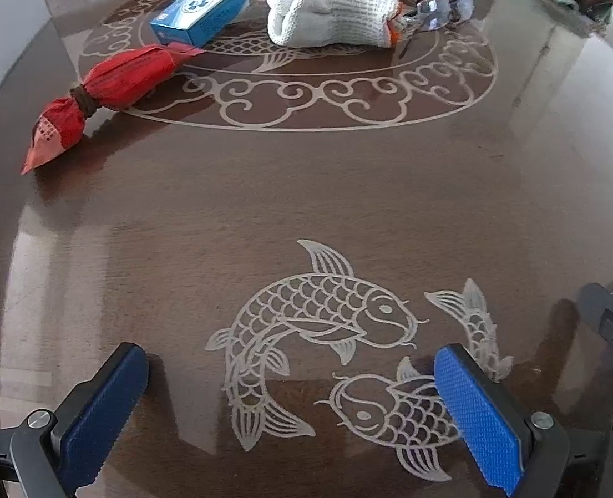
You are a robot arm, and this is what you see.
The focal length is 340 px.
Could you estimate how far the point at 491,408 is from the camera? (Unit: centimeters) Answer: 7.4cm
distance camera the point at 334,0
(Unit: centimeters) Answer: 17.4cm
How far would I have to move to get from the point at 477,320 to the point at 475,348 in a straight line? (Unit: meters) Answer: 0.012m
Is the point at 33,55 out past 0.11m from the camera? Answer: yes
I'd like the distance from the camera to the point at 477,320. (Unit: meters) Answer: 0.127m
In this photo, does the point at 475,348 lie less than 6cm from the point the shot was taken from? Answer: no
